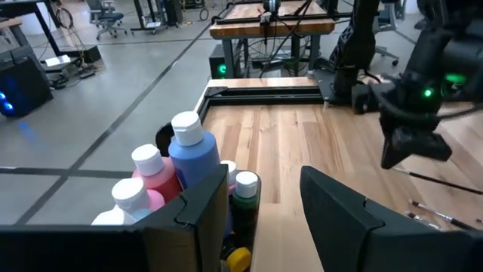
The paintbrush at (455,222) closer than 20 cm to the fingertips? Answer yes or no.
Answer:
no
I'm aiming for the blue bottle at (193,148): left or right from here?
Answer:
left
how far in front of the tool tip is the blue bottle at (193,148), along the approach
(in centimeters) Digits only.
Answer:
12.8
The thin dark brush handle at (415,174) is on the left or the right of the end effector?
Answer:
right
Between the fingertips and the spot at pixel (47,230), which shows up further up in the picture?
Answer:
the fingertips
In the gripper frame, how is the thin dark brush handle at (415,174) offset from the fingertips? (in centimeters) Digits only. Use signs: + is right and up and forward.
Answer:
28.9, -14.9, 27.9
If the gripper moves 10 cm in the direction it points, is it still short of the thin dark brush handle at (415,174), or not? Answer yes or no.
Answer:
yes
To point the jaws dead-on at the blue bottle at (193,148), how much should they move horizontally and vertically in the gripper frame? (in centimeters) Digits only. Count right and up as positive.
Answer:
-6.0, -3.7
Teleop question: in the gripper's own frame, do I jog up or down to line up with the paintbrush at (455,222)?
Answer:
down
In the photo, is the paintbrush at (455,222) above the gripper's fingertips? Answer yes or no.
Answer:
no
